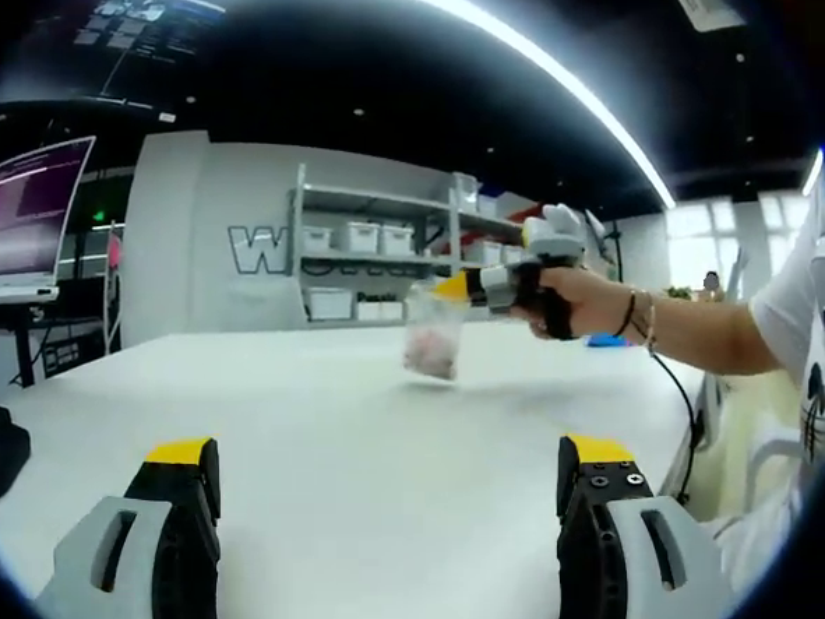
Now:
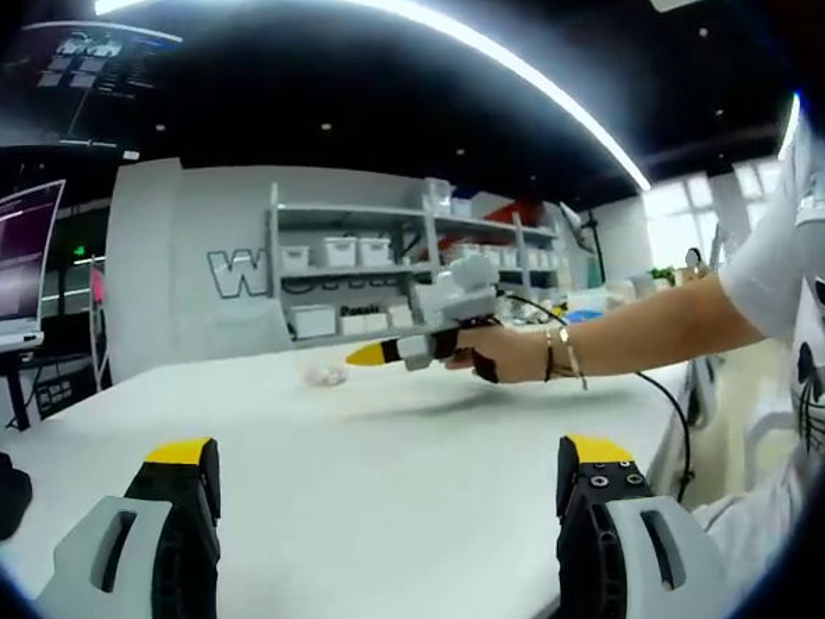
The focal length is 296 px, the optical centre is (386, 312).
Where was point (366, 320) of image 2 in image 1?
[382, 308]
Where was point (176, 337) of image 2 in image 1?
[190, 308]
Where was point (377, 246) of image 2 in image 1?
[400, 235]
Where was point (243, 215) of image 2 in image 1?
[268, 193]
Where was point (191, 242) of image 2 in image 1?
[214, 215]
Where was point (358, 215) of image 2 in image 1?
[383, 203]
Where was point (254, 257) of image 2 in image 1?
[276, 235]
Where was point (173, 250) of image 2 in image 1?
[195, 222]
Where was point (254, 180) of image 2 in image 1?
[281, 160]
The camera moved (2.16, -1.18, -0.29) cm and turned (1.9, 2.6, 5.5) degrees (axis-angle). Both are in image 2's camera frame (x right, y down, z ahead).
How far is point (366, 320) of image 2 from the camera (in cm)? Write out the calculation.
In image 1: (382, 308)
Lens distortion: small
Corrected for the turn = (382, 308) rotated by (-1.9, -2.6, -5.5) degrees = (369, 319)
Shift in x = 369 − 366 = 3 px, too small to triangulate
Depth by eye ≈ 292.2 cm
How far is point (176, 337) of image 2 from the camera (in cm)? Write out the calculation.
In image 1: (190, 308)
Lens distortion: too large to triangulate
Depth by eye ≈ 215.0 cm
